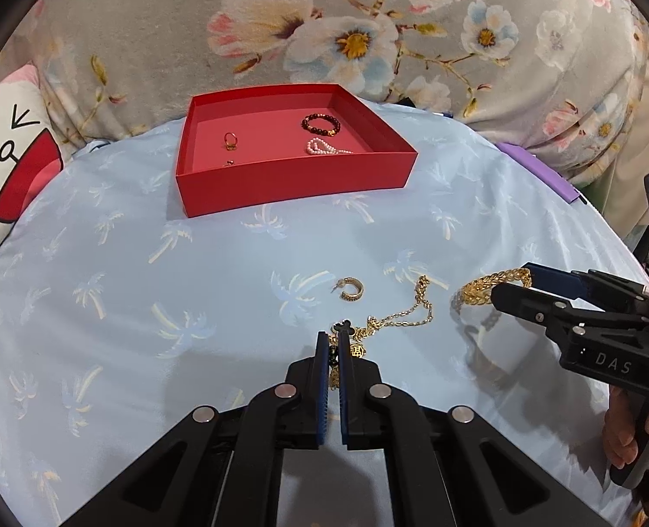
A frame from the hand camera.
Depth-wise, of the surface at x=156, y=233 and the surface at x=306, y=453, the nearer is the surface at x=306, y=453.
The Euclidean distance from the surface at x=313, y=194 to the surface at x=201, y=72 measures 14.1 inches.
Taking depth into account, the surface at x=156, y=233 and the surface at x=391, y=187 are 9.7 inches apart.
